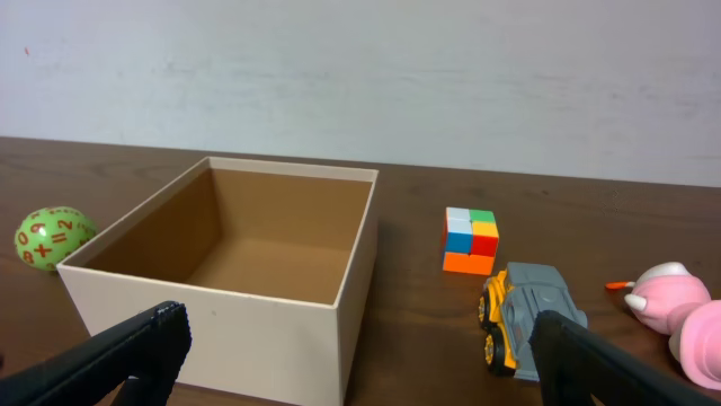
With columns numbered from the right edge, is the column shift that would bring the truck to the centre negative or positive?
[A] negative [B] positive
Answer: B
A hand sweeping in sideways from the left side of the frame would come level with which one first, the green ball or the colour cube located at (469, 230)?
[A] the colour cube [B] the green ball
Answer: B
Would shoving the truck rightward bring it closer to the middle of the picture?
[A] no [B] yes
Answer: A
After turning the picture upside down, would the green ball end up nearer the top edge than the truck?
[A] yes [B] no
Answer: B
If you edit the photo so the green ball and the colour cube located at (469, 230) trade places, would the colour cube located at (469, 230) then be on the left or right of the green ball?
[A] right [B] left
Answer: B
